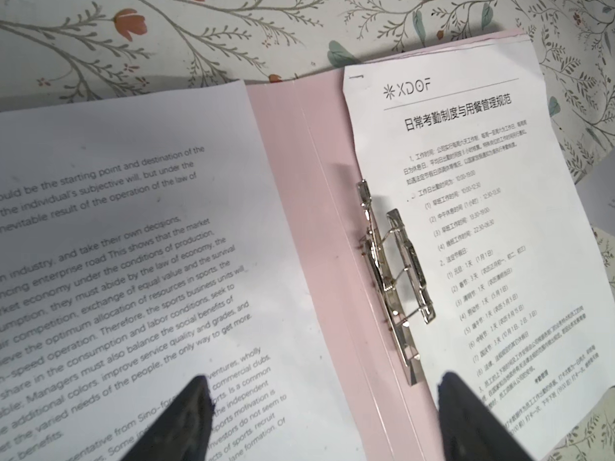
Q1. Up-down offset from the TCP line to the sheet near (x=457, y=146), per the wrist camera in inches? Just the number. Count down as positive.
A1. -0.3

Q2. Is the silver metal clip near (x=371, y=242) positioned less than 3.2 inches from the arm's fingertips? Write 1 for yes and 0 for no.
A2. 0

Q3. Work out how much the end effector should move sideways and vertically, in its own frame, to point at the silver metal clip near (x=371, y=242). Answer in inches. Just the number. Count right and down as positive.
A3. [1.3, 1.1]

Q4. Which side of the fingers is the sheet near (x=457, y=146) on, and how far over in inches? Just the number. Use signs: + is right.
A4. 4.2

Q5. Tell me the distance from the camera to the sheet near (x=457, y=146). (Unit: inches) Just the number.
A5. 10.3

